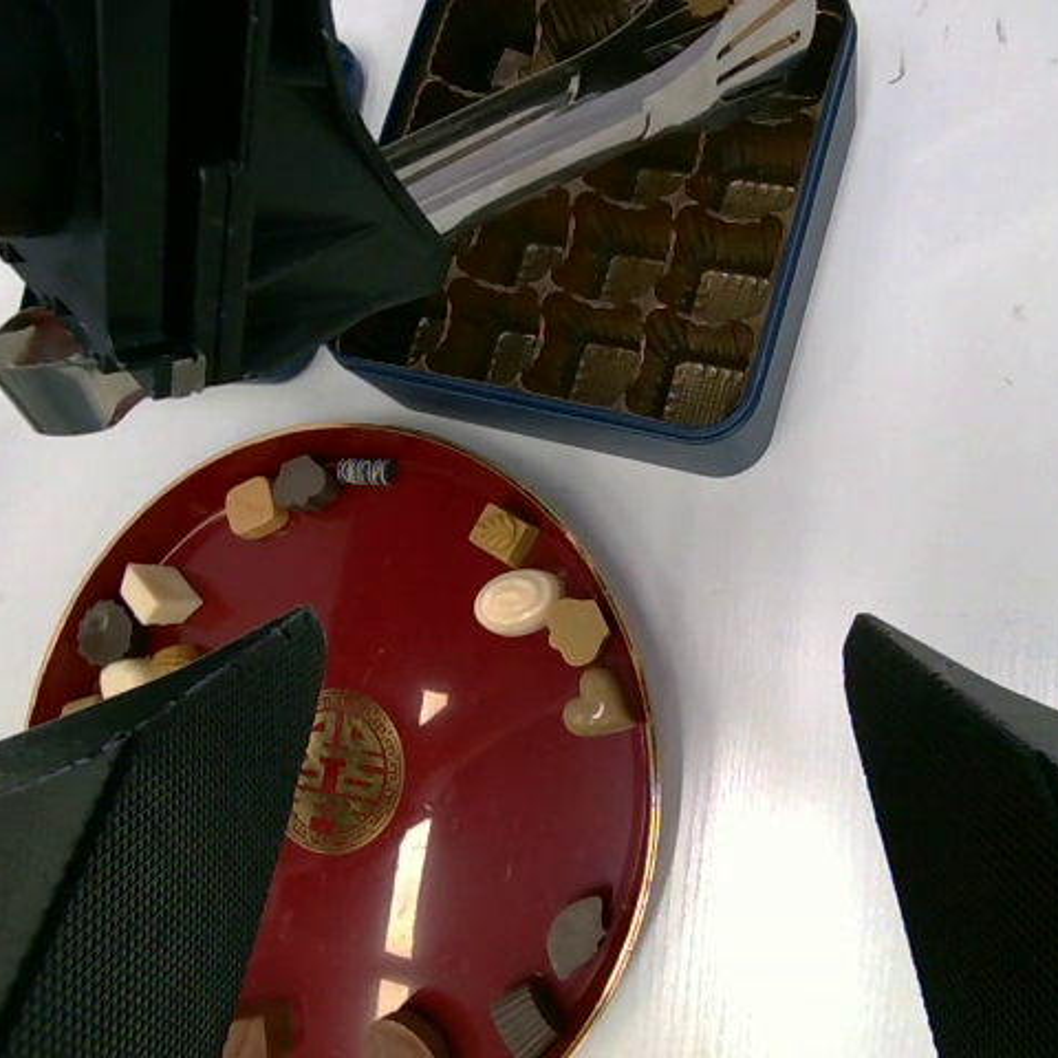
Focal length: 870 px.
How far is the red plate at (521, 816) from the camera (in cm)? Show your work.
Actual span ≈ 29.0 cm
Opposite edges: (186, 478), (594, 1014)
Span in the image = √((594 − 186)² + (1014 − 478)²) = 674 px
Distance = focal length × actual span / span in the image = 870 × 29.0 / 674 = 37.4 cm
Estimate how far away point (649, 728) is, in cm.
31.8
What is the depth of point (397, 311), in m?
0.390
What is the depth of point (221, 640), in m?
0.405
